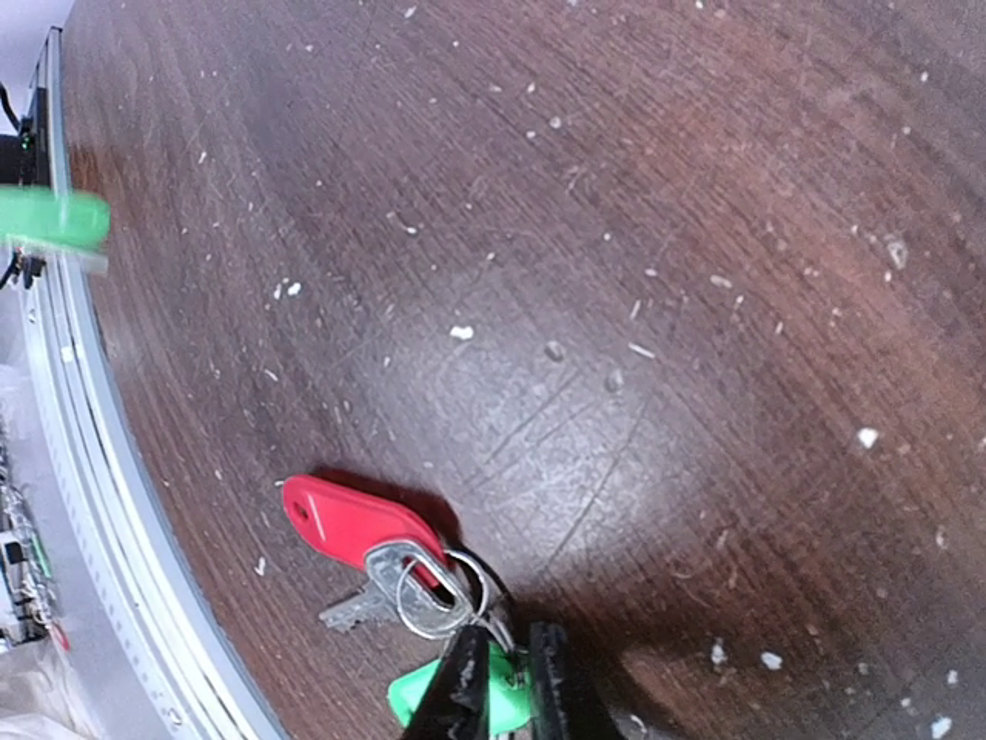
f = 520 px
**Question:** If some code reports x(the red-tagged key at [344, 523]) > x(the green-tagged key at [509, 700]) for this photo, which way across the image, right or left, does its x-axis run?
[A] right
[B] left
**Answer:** [B] left

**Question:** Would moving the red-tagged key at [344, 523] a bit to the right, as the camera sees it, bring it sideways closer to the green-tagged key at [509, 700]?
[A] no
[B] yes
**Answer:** [B] yes

